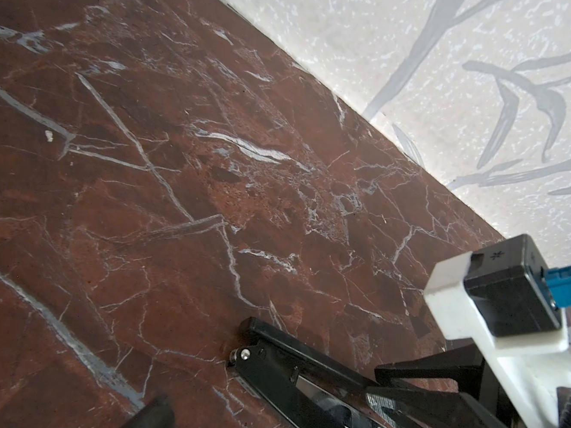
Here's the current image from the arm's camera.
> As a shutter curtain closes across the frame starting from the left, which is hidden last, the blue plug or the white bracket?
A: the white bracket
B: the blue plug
B
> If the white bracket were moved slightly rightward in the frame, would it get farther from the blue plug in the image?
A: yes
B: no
B
